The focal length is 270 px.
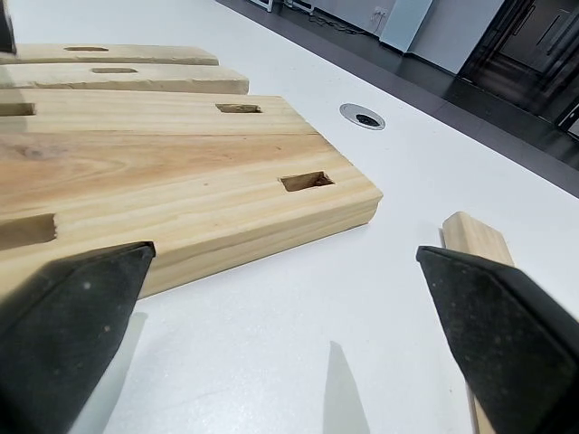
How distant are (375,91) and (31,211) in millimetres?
426

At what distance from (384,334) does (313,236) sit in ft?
0.21

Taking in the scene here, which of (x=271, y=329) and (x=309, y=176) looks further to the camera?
(x=309, y=176)

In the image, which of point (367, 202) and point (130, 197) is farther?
point (367, 202)

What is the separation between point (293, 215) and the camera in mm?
140

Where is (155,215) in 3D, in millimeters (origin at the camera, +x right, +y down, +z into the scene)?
(-57, -7, 118)

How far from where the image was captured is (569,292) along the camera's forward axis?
0.20 m

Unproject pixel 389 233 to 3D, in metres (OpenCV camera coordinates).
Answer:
(0.071, 0.001, 0.193)

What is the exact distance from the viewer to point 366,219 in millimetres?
186

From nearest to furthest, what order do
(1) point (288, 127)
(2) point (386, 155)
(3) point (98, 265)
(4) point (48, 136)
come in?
(3) point (98, 265) → (4) point (48, 136) → (1) point (288, 127) → (2) point (386, 155)

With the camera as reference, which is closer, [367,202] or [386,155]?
[367,202]

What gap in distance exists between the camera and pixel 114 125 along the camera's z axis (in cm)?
15.2

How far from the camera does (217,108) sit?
0.19 metres

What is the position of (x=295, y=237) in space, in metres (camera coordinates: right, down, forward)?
(0.004, 0.003, 0.151)

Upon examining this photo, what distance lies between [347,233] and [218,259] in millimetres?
90

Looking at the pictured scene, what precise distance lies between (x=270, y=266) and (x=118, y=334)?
7.8 centimetres

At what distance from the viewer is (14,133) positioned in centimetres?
12.8

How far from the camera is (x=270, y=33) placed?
1.537 feet

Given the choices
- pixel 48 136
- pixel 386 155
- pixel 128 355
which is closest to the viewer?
pixel 128 355

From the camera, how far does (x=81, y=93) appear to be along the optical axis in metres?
0.17

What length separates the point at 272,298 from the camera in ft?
0.44

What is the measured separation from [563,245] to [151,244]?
338mm

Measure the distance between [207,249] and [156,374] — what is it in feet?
0.17
